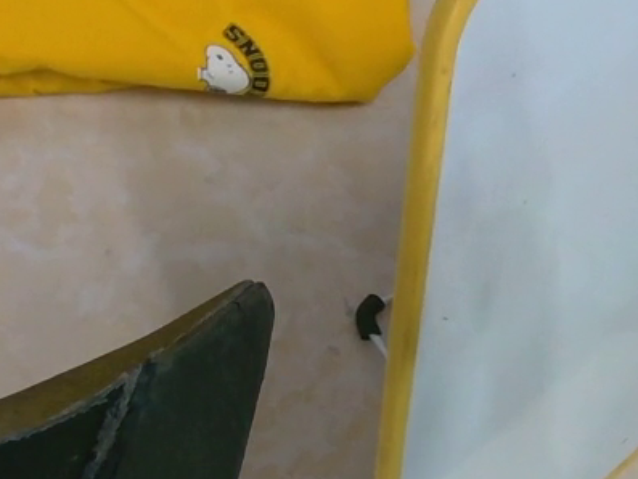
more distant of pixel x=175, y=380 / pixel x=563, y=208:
pixel x=563, y=208
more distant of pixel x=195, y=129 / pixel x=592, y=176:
pixel x=195, y=129
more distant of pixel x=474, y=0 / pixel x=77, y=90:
pixel x=77, y=90
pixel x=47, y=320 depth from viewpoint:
32.1 cm
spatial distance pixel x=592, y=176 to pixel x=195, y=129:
24.3 cm
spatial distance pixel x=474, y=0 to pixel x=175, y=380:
9.1 cm
